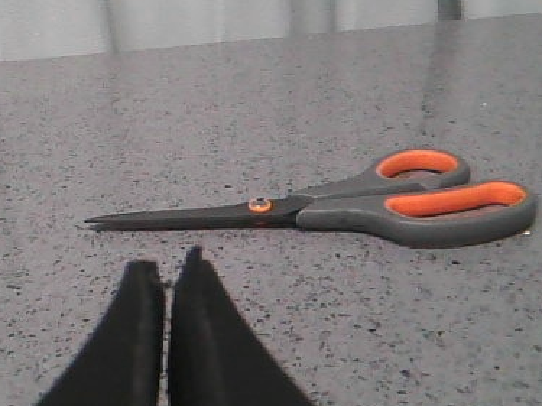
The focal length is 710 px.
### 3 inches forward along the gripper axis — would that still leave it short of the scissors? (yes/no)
Yes

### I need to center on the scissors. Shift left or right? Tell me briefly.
Measured against the claw, the scissors lies right.

